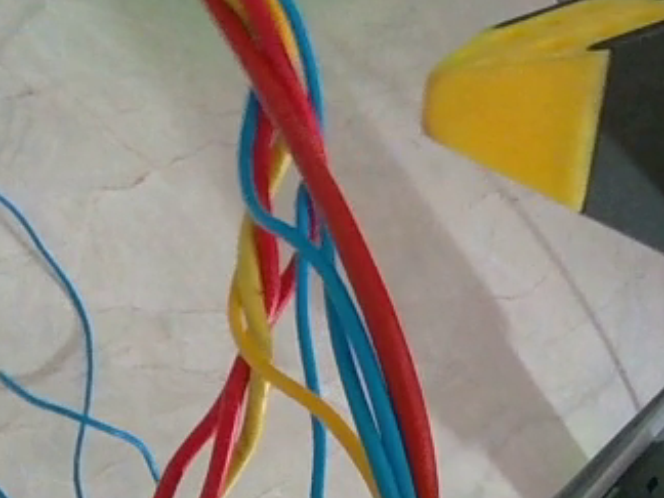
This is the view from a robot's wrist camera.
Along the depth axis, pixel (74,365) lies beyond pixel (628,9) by 12.7 centimetres.
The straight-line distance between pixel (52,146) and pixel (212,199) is 7.2 centimetres.
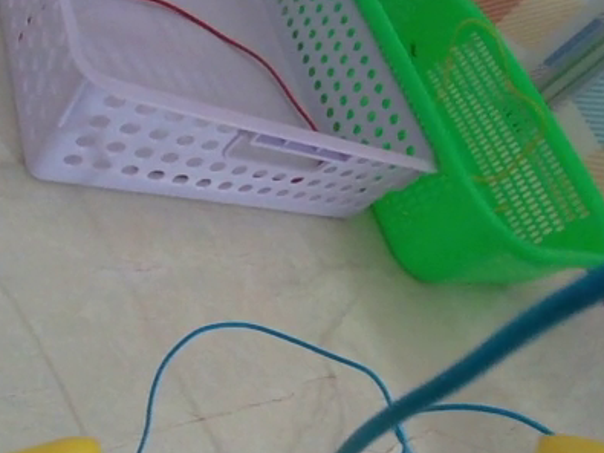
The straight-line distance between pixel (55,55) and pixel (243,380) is 17.6 centimetres.
